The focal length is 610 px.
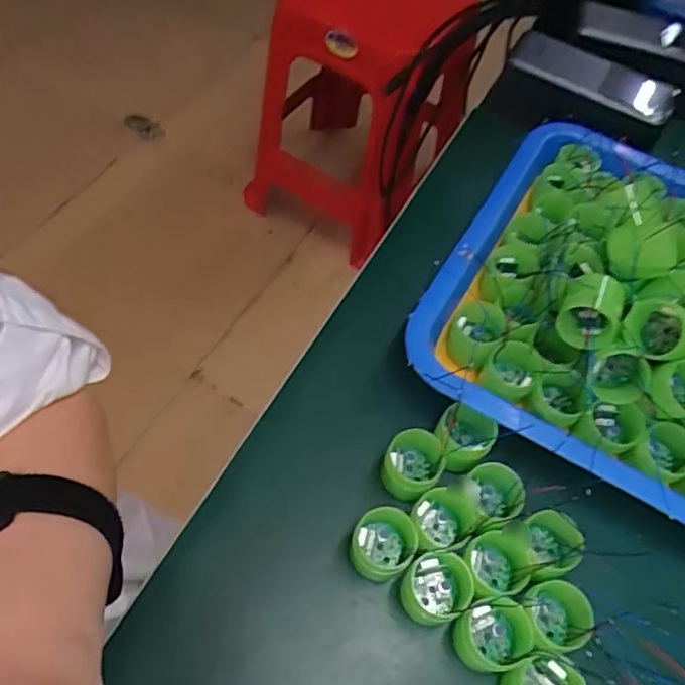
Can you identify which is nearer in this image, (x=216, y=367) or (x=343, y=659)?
(x=343, y=659)

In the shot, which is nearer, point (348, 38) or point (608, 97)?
point (608, 97)

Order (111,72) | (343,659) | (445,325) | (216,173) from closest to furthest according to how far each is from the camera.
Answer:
(343,659) < (445,325) < (111,72) < (216,173)

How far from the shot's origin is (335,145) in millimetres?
1023

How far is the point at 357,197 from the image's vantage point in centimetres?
102.5

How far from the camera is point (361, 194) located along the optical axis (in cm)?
100.5

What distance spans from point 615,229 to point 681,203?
7.5 centimetres

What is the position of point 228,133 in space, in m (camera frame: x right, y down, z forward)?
(-0.187, -0.342, 1.000)

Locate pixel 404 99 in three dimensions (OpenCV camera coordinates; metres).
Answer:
(0.061, -0.241, 0.604)

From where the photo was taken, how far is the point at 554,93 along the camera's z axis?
44.6 cm

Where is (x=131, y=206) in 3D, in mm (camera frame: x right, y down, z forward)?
(-426, -275, 1232)

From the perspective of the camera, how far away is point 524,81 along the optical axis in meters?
0.45

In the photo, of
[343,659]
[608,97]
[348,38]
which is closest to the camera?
[343,659]

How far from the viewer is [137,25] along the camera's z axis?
0.64 meters

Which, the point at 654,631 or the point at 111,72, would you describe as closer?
the point at 654,631

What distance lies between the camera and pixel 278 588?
0.30 metres

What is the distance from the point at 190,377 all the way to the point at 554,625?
2.563 feet

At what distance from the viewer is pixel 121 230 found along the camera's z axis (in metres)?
1.33

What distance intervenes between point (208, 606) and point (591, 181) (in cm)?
35.2

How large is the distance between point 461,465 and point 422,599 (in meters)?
0.07

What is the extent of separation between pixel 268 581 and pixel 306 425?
0.09 metres

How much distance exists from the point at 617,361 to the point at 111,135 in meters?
1.00

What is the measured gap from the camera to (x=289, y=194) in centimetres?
99.8
